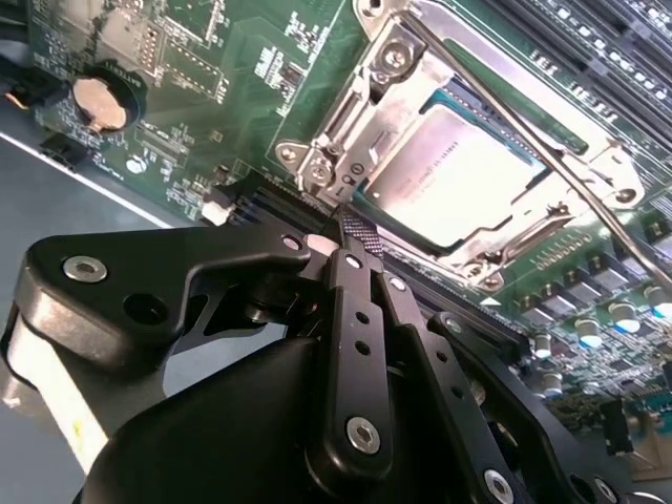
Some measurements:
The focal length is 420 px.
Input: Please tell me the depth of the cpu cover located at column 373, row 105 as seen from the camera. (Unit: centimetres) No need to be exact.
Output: 12 centimetres
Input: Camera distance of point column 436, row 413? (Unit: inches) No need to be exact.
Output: 3 inches
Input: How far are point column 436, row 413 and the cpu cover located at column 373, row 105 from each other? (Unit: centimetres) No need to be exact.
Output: 9 centimetres
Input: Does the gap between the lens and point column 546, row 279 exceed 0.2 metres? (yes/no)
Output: no
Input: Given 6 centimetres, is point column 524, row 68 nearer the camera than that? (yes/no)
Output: no
